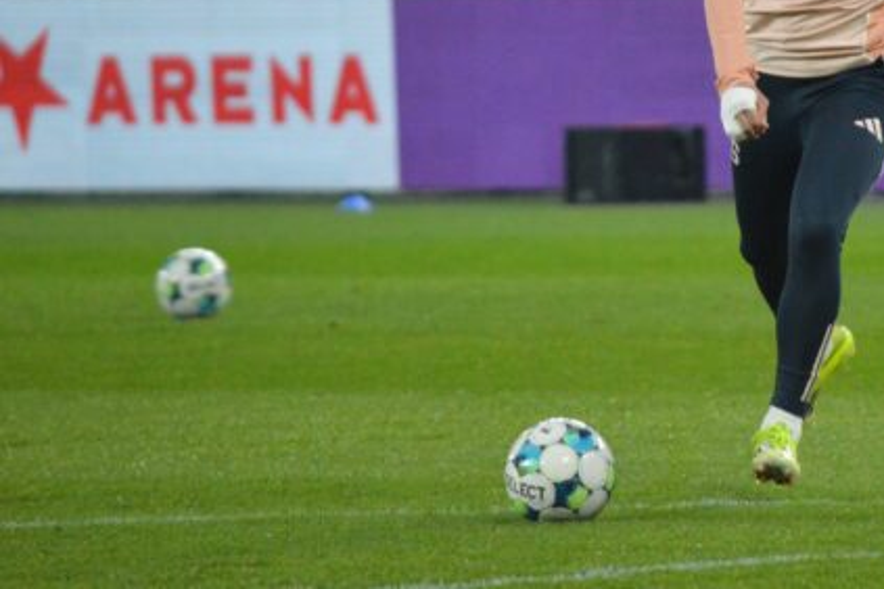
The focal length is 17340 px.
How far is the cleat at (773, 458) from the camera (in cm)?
3645.0
